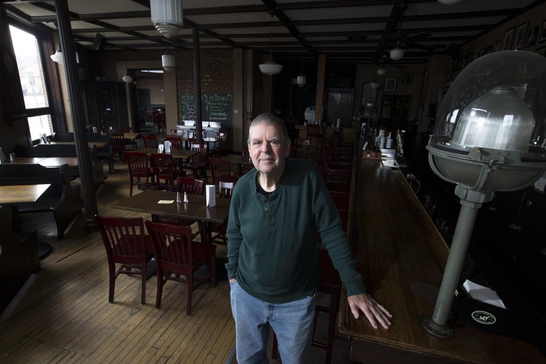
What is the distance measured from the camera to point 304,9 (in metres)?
4.84

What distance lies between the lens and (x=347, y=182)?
4258 millimetres

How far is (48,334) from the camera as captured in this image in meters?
2.27

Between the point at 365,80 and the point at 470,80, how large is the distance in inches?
452

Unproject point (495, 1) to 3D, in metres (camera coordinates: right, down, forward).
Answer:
(3.29, -2.67, 4.23)

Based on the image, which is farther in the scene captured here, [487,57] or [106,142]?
[106,142]

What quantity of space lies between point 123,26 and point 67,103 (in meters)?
2.87

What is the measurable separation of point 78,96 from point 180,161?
225cm

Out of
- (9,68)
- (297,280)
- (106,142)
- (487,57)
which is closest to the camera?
(487,57)

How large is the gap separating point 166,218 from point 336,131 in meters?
6.00

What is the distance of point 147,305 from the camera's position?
2.61 meters

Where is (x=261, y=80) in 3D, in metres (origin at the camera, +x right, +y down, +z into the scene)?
(-0.38, -3.49, 9.82)

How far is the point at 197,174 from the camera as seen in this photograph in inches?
252

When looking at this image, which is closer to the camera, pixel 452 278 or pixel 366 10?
pixel 452 278

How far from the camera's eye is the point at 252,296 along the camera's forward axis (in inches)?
53.2

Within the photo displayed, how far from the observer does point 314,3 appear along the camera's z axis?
4500 millimetres

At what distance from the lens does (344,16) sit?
524cm

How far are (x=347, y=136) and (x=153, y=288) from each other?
25.4ft

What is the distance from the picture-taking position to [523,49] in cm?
448

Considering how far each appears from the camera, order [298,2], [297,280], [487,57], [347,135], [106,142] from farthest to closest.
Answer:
[347,135] > [106,142] > [298,2] > [297,280] > [487,57]

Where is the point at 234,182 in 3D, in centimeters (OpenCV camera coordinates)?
(-49, 1, 364)

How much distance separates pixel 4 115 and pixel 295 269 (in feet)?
21.4

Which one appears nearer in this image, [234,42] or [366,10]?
[366,10]
